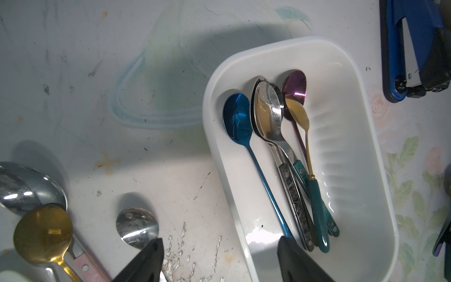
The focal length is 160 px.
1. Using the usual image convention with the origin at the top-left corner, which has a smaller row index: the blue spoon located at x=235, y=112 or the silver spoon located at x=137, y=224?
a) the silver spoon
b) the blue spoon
b
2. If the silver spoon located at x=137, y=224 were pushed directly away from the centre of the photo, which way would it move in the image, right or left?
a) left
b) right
a
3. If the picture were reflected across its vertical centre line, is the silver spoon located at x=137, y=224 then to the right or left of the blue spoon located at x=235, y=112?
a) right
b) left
a
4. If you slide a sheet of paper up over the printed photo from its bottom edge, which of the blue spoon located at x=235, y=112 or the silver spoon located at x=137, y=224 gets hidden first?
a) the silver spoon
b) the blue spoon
a
